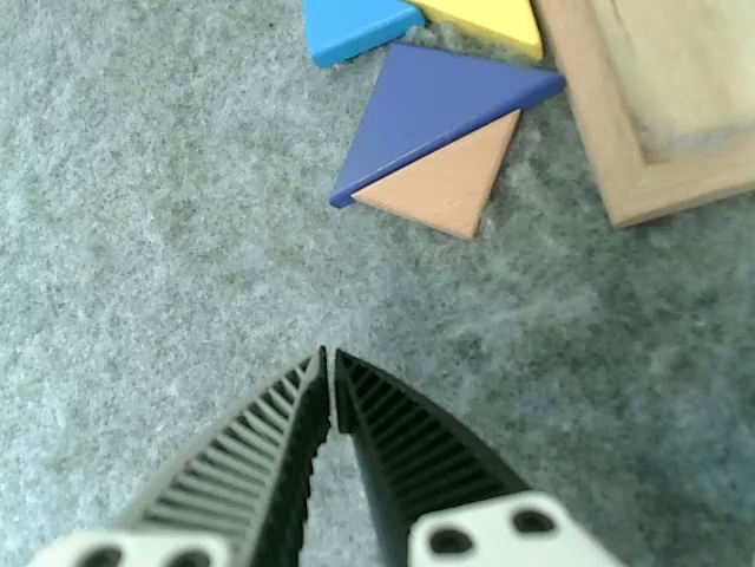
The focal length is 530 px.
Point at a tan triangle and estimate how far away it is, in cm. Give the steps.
Location: (442, 176)
Edge pixels: (435, 151), (476, 232)
Apparent size = √((476 - 435)² + (232 - 151)²) = 91 px
Physical size ≈ 2.4 cm
Depth = focal length × physical size / apparent size = 530 × 2.4 / 91 = 14.0 cm
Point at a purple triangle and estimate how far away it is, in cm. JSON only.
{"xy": [438, 111], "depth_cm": 13.7}
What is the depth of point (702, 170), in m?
0.114
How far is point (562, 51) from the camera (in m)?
0.129
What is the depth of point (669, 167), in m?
0.116
